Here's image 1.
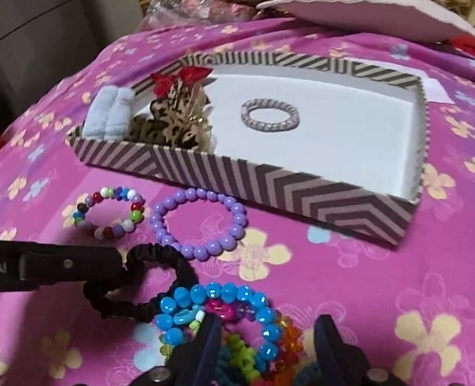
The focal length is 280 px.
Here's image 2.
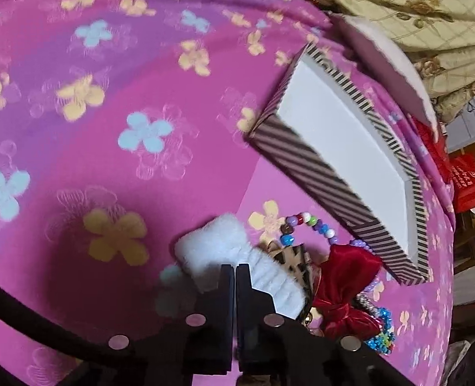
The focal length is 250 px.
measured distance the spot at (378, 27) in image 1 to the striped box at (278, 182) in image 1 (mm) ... 491
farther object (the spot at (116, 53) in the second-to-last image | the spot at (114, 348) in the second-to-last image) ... spot at (116, 53) in the second-to-last image
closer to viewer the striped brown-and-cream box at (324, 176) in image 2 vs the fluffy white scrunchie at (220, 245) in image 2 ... fluffy white scrunchie
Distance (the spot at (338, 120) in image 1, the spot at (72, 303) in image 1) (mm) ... 280
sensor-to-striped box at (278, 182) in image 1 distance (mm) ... 162
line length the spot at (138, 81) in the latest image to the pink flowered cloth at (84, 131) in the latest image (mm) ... 65
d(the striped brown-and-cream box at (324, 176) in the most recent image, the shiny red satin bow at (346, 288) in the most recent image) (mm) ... 99
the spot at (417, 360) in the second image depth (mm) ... 295
